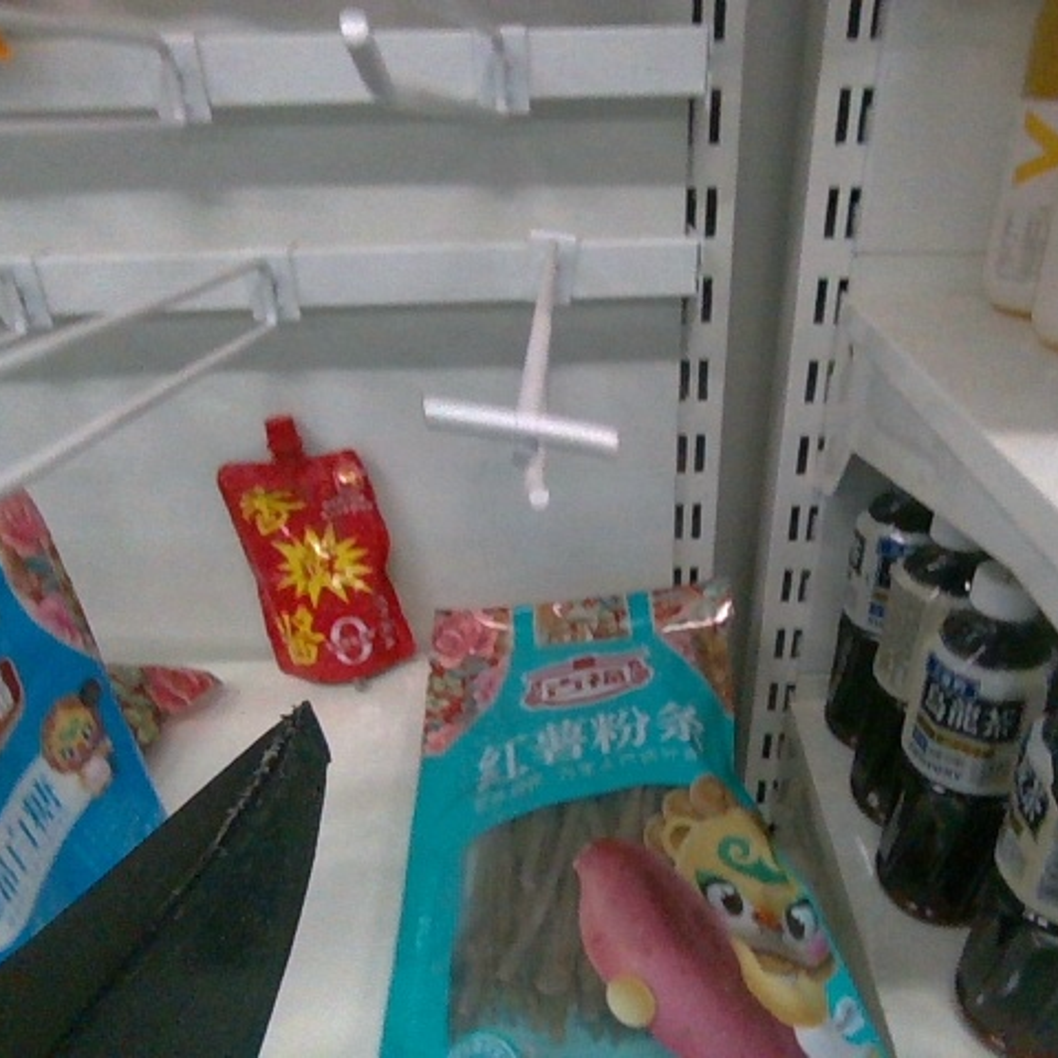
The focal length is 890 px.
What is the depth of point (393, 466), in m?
0.546
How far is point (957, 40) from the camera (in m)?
0.447
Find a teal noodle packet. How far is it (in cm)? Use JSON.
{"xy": [607, 884], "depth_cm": 38.5}
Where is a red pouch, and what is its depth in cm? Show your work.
Position in the image: (314, 565)
Edges: (273, 420), (359, 679)
Size in the image = √((359 - 273)² + (679 - 420)²) = 273 px
Physical size ≈ 17.4 cm
Depth = focal length · physical size / size in the image = 890 · 17.4 / 273 = 56.7 cm
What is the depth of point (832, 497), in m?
0.574
